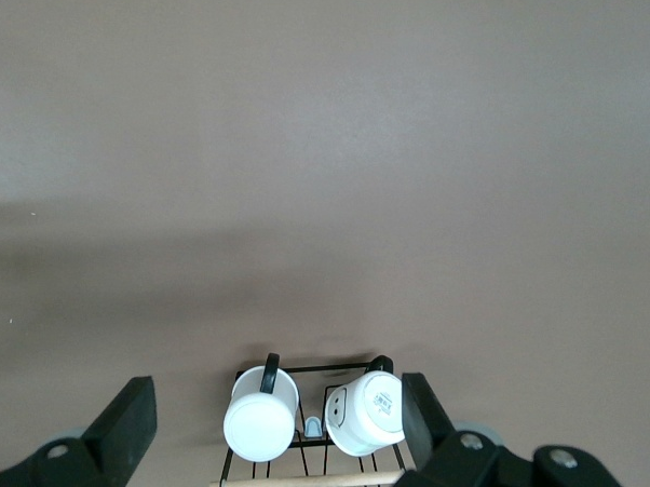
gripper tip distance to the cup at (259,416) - 15.3 in
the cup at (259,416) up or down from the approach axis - down
